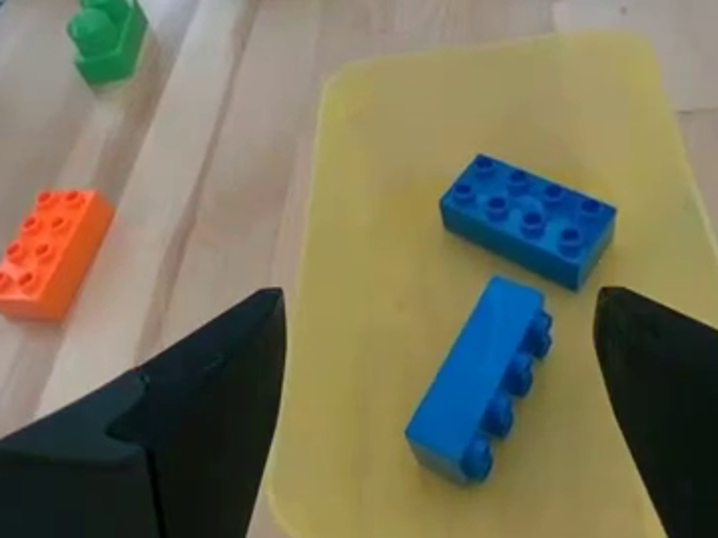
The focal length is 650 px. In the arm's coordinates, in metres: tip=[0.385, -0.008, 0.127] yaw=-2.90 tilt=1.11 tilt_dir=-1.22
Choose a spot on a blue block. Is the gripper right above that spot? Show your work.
Blue block: at (463, 417)
Going straight down, the gripper lands at: (495, 532)
Error right in the image ≈ -0.004 m
Error up in the image ≈ 0.025 m
Image right, in the arm's axes = (cos(yaw), sin(yaw)) = (cos(-2.90), sin(-2.90)) = (-0.971, -0.239)
Image up, in the arm's axes = (-sin(yaw), cos(yaw)) = (0.239, -0.971)
Move = error right × image right + error up × image up = -0.004 × (-0.971, -0.239) + 0.025 × (0.239, -0.971) = (0.010, -0.023) m
New position = tip + move = (0.385, -0.008) + (0.010, -0.023) = (0.395, -0.031) m
Length of the move = √(0.010² + (-0.023)²) = 0.025 m
Lined up (within 0.02 m)? 0.025 ≥ 0.02, so no
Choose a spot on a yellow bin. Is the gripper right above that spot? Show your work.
Yellow bin: at (547, 102)
Going straight down, the gripper lands at: (495, 532)
Error right in the image ≈ 0.044 m
Error up in the image ≈ 0.157 m
Image right, in the arm's axes = (cos(yaw), sin(yaw)) = (cos(-2.90), sin(-2.90)) = (-0.971, -0.239)
Image up, in the arm's axes = (-sin(yaw), cos(yaw)) = (0.239, -0.971)
Move = error right × image right + error up × image up = 0.044 × (-0.971, -0.239) + 0.157 × (0.239, -0.971) = (-0.005, -0.163) m
New position = tip + move = (0.385, -0.008) + (-0.005, -0.163) = (0.380, -0.171) m
Length of the move = √((-0.005)² + (-0.163)²) = 0.163 m
Lined up (within 0.02 m)? 0.163 ≥ 0.02, so no
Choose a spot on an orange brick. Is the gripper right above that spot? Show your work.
Orange brick: at (34, 281)
Going straight down, the gripper lands at: (495, 532)
Error right in the image ≈ -0.186 m
Error up in the image ≈ 0.103 m
Image right, in the arm's axes = (cos(yaw), sin(yaw)) = (cos(-2.90), sin(-2.90)) = (-0.971, -0.239)
Image up, in the arm's axes = (-sin(yaw), cos(yaw)) = (0.239, -0.971)
Move = error right × image right + error up × image up = -0.186 × (-0.971, -0.239) + 0.103 × (0.239, -0.971) = (0.205, -0.056) m
New position = tip + move = (0.385, -0.008) + (0.205, -0.056) = (0.590, -0.064) m
Length of the move = √(0.205² + (-0.056)²) = 0.213 m
Lined up (within 0.02 m)? 0.213 ≥ 0.02, so no
